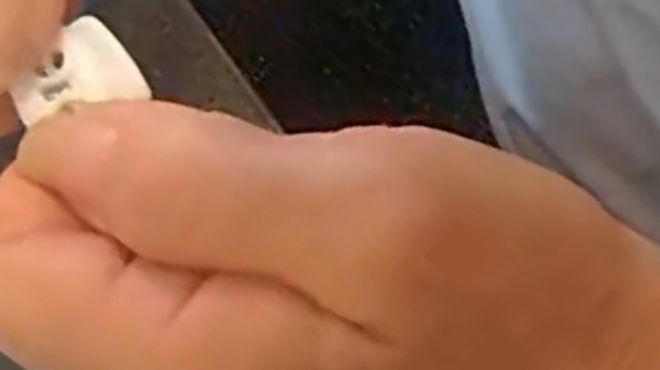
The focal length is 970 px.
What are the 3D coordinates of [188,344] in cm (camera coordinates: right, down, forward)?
(-1.9, 2.2, 13.3)

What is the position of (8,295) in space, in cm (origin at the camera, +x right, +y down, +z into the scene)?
(-4.5, 1.6, 14.3)

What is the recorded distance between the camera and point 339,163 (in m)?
0.136

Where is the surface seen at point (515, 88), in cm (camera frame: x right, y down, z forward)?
(6.3, -3.3, 32.7)

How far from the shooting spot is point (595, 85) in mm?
287

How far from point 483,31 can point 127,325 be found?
0.789 ft

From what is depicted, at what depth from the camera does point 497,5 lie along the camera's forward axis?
33.5 cm

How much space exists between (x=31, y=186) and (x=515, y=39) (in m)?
0.206

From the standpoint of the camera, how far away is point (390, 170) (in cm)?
13.3

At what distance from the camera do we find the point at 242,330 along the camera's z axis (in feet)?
0.435

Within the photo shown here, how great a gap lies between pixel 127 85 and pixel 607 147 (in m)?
0.171

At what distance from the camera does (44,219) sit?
15.1 cm

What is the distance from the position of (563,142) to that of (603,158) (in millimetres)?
19

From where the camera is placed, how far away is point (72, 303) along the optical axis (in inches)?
5.49

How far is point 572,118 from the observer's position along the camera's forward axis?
29.7 centimetres

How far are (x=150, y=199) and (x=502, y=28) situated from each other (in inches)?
8.52

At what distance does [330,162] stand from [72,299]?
1.62 inches

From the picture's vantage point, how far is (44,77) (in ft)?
0.524
